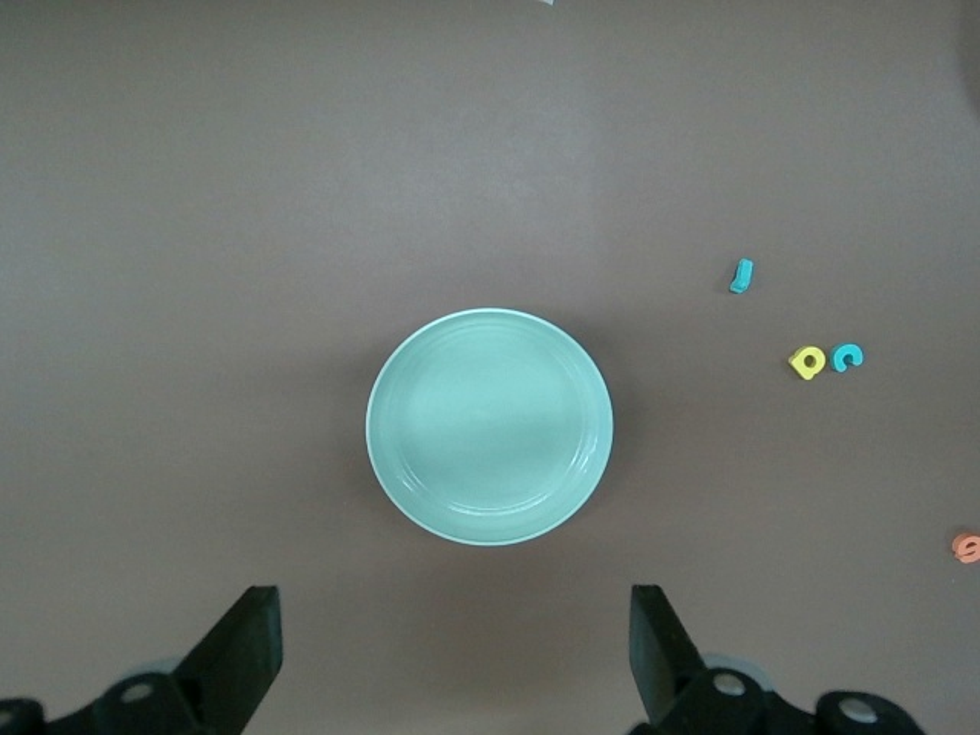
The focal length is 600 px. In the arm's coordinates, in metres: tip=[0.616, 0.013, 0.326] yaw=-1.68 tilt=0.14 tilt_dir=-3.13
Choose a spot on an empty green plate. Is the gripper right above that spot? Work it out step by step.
Empty green plate: at (490, 426)
Where the gripper would land: (474, 361)
Gap right in the image ≈ 0.011 m
Gap up in the image ≈ -0.055 m
Image right, in the arm's axes = (cos(yaw), sin(yaw)) = (cos(-1.68), sin(-1.68)) = (-0.109, -0.994)
Image up, in the arm's axes = (-sin(yaw), cos(yaw)) = (0.994, -0.109)
Move = gap right × image right + gap up × image up = 0.011 × (-0.109, -0.994) + (-0.055) × (0.994, -0.109) = (-0.056, -0.005) m
Goal = tip + move = (0.616, 0.013) + (-0.056, -0.005) = (0.560, 0.008) m
Length of the move = √((-0.056)² + (-0.005)²) = 0.056 m
Lined up (within 0.02 m)? 0.056 ≥ 0.02, so no
